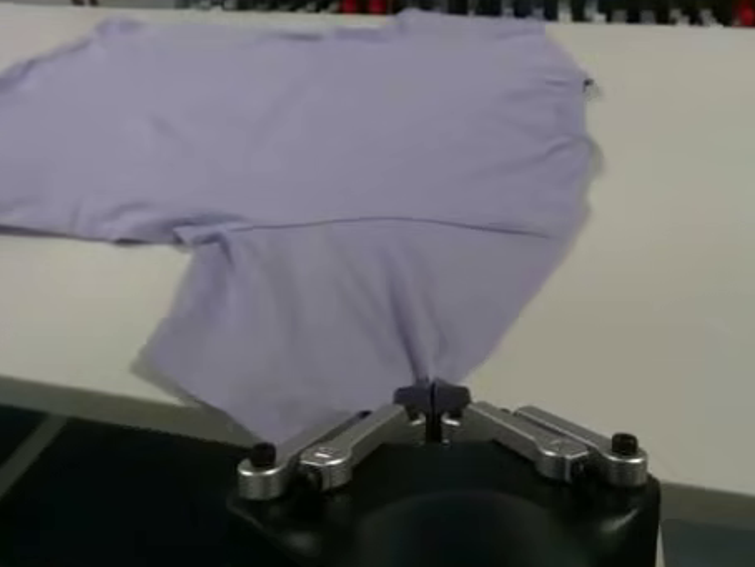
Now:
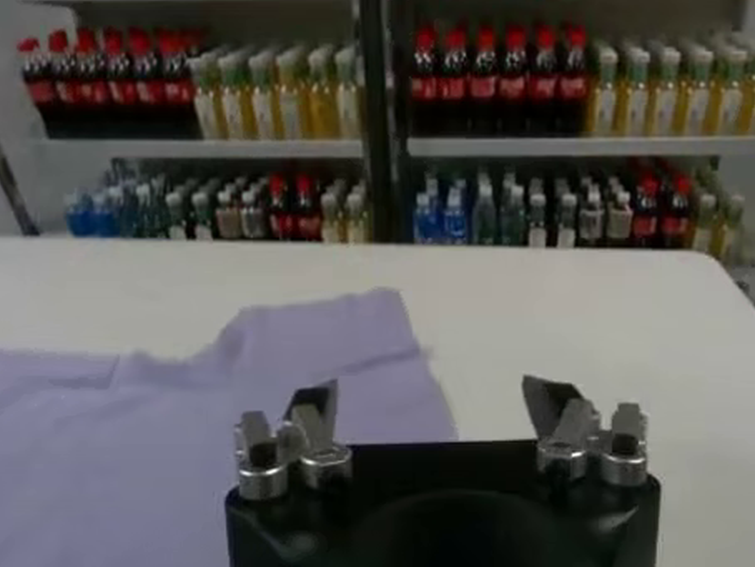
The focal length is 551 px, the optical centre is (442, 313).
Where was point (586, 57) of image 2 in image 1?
out of view
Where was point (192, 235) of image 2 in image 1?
hidden
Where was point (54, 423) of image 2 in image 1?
[200, 118]
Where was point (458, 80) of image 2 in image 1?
out of view
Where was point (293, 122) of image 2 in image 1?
out of view
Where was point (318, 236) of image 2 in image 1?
hidden
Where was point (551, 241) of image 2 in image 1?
hidden
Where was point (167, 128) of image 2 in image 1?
out of view
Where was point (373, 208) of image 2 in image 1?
hidden
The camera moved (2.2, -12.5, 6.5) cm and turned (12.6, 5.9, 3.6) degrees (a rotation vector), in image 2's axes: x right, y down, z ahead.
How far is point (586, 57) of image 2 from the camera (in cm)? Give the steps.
In image 1: out of view, so can't triangulate
Estimated depth ≈ 133.1 cm
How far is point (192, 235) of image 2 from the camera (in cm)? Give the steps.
In image 1: hidden, so can't triangulate
Estimated depth ≈ 151.1 cm
